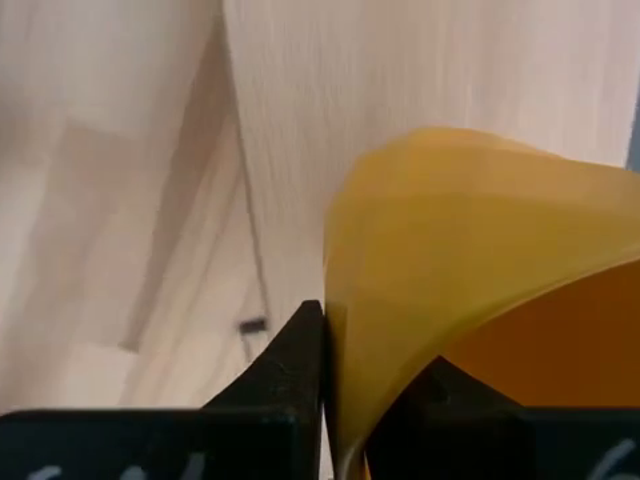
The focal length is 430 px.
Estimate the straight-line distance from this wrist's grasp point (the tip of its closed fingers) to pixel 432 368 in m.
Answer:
0.04

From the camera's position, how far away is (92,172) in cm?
27.9

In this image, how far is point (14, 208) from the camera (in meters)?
0.27

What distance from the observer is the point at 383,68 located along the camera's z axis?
176 millimetres

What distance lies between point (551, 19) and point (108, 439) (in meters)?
0.23

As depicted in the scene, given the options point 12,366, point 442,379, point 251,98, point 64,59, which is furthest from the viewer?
point 12,366

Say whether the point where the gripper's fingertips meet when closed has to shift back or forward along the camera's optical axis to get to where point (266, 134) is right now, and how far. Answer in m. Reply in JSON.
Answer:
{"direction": "forward", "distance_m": 0.058}

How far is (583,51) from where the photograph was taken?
0.692 feet

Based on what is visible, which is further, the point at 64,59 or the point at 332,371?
the point at 64,59

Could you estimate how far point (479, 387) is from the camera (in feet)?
0.21

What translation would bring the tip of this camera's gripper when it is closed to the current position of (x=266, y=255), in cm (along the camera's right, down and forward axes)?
(-2.8, -1.3, 7.5)

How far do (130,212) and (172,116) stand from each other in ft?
0.24

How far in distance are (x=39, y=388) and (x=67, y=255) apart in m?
0.11

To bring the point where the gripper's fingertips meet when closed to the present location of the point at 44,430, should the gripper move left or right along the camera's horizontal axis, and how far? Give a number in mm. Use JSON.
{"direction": "left", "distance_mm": 27}

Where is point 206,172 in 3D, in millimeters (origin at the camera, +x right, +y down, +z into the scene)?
(-82, -48, 306)

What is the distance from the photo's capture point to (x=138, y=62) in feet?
0.88

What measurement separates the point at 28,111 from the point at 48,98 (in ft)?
0.05

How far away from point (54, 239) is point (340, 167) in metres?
0.21

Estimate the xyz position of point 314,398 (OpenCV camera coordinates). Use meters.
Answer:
(-0.001, 0.023, 0.062)

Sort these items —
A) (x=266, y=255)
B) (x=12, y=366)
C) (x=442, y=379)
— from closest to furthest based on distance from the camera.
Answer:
(x=442, y=379), (x=266, y=255), (x=12, y=366)

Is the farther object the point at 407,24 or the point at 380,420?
the point at 407,24

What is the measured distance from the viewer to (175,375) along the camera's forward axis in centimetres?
34.6

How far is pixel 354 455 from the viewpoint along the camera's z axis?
0.07m

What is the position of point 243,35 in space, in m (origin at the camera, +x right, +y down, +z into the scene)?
(-0.028, -0.073, 0.154)

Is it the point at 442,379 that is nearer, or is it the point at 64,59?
the point at 442,379

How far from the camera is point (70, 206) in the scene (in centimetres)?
28.0

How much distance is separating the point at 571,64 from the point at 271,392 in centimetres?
22.2
